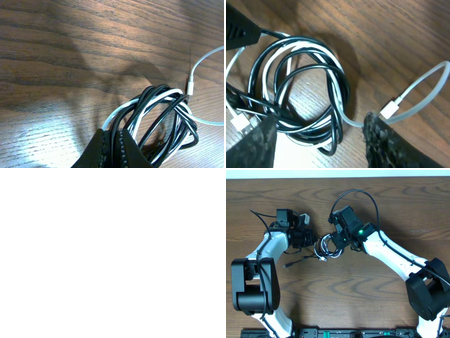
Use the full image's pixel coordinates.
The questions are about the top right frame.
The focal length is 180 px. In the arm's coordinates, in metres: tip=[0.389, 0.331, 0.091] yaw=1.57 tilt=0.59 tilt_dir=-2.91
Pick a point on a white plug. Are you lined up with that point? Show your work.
White plug: pixel (391, 108)
Going straight down, the gripper lands at: (328, 119)
Offset right in the picture: about 0.060 m
Offset up in the picture: about 0.009 m
Picture right, in the arm's axes = (cos(yaw), sin(yaw)) = (cos(1.57), sin(1.57)) = (0.001, 1.000)
Picture up, in the arm's axes = (-sin(yaw), cos(yaw)) = (-1.000, 0.001)
Move = offset right * picture right + offset up * picture up = 0.060 * (0.001, 1.000) + 0.009 * (-1.000, 0.001) = (-0.009, 0.060) m
Goal = tip + move = (0.389, 0.331) + (-0.009, 0.060) = (0.380, 0.391) m
Length of the move = sqrt((-0.009)^2 + 0.060^2) = 0.061 m
Lined up (within 0.02 m)? 0.061 >= 0.02, so no
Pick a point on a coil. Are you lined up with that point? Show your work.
Coil: pixel (301, 80)
Going straight down, the gripper lands at: (328, 119)
Offset right in the picture: about -0.031 m
Offset up in the picture: about 0.036 m
Picture right, in the arm's axes = (cos(yaw), sin(yaw)) = (cos(1.57), sin(1.57)) = (0.001, 1.000)
Picture up, in the arm's axes = (-sin(yaw), cos(yaw)) = (-1.000, 0.001)
Move = offset right * picture right + offset up * picture up = -0.031 * (0.001, 1.000) + 0.036 * (-1.000, 0.001) = (-0.036, -0.031) m
Goal = tip + move = (0.389, 0.331) + (-0.036, -0.031) = (0.353, 0.300) m
Length of the move = sqrt((-0.036)^2 + (-0.031)^2) = 0.048 m
Lined up (within 0.02 m)? 0.048 >= 0.02, so no
